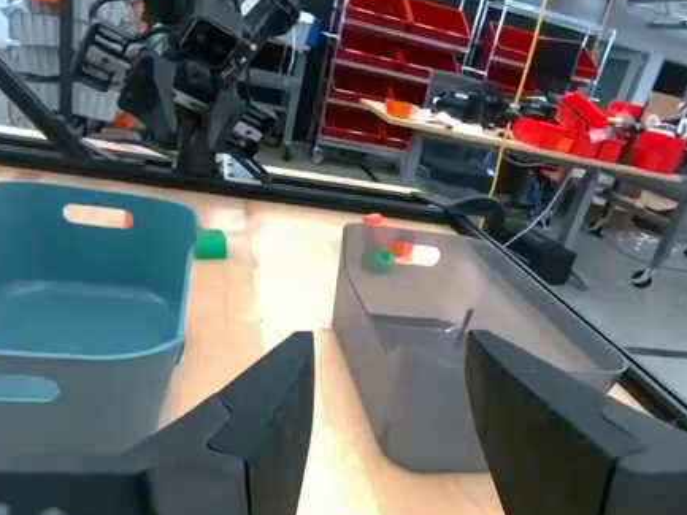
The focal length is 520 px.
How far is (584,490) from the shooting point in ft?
0.201

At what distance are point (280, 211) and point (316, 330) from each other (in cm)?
26.4

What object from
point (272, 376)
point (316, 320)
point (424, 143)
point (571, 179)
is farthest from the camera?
point (571, 179)

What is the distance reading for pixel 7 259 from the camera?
0.340m

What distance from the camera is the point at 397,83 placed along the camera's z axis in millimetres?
3749

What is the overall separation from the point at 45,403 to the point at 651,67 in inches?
201.47

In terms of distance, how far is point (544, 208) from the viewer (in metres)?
3.278

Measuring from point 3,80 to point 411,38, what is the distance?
11.133ft

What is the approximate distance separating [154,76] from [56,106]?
6.884ft

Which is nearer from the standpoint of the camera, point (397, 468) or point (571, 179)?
point (397, 468)

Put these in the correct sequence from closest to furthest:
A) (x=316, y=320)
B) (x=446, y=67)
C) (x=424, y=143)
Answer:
1. (x=316, y=320)
2. (x=424, y=143)
3. (x=446, y=67)

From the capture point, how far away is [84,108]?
7.340 ft

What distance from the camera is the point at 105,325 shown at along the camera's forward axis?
1.134 feet

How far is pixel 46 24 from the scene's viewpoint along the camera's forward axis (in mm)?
2034

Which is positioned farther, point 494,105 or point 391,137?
point 391,137

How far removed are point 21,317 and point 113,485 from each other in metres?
0.356

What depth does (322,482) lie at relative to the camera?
26.9cm

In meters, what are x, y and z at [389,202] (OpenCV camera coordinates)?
(0.064, -0.078, 0.717)

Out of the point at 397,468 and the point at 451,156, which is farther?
the point at 451,156

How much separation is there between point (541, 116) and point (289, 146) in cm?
178.9

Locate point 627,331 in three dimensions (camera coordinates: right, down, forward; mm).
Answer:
(1324, 348, 2361)

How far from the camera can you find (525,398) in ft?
0.249

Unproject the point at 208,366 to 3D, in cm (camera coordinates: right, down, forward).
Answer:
(-9.0, 7.3, 33.9)
